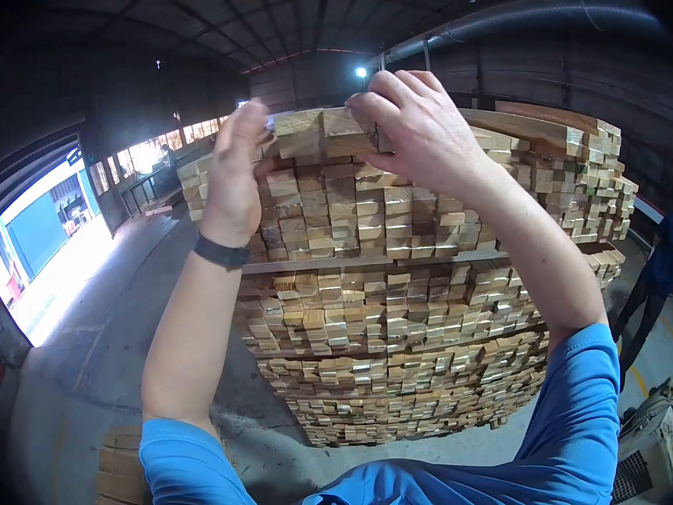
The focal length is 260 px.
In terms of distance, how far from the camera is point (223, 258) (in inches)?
8.89

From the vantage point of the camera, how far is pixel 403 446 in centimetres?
122.2

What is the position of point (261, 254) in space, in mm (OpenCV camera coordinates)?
(-167, 4, 559)

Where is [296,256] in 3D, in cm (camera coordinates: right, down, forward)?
(-8.5, 0.8, 54.8)

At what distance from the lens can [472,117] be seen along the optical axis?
0.595 m

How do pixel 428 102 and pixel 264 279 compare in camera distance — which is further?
pixel 264 279

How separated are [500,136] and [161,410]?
65.9 centimetres

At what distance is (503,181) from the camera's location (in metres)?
0.203

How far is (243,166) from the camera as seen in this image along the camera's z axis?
0.673 ft

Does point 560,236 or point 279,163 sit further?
point 279,163

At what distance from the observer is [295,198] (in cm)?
47.5

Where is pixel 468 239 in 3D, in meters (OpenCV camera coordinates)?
(0.275, -0.030, 0.494)

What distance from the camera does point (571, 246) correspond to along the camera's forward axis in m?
0.194

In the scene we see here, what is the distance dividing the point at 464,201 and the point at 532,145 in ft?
1.102

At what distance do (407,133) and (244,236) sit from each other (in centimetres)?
17.7

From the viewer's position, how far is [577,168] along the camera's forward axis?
38.2 cm

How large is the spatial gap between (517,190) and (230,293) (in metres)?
0.312

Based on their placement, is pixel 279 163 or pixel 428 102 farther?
pixel 279 163

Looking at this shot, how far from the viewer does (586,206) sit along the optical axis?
0.432 metres

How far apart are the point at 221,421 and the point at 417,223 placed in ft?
6.289

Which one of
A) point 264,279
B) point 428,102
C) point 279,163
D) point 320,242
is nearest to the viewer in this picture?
point 428,102

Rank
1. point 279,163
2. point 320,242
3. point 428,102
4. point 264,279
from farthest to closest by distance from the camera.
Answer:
point 264,279, point 320,242, point 279,163, point 428,102

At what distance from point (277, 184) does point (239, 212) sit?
0.249 meters
